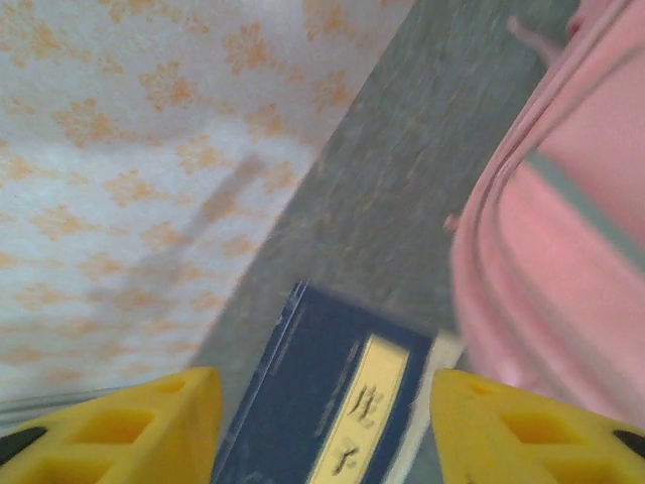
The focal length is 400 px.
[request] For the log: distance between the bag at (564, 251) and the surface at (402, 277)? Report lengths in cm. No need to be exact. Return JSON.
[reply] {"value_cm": 23}
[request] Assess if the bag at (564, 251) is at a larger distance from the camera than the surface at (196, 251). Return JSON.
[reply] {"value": false}
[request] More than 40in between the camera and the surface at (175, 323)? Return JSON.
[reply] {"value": false}
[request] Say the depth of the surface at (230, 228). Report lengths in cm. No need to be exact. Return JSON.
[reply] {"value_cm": 60}
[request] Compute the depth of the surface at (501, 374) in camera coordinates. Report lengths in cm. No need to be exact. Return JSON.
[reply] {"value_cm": 25}
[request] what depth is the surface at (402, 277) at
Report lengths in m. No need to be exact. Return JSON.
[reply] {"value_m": 0.43}
